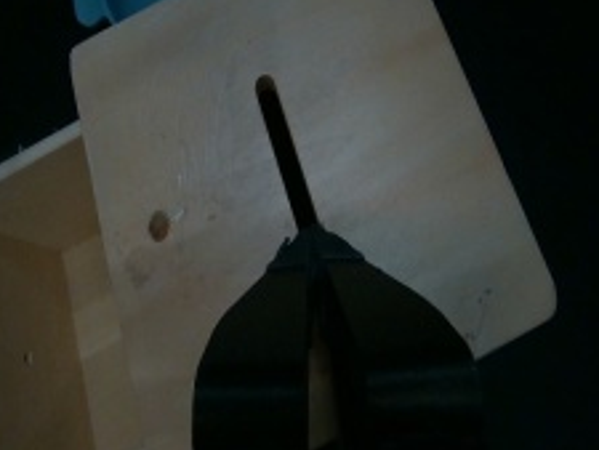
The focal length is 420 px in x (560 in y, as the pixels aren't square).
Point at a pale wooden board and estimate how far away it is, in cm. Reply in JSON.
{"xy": [400, 158], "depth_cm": 15.6}
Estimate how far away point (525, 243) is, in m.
0.15
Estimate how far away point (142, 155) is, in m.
0.17
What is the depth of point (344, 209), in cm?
15.4
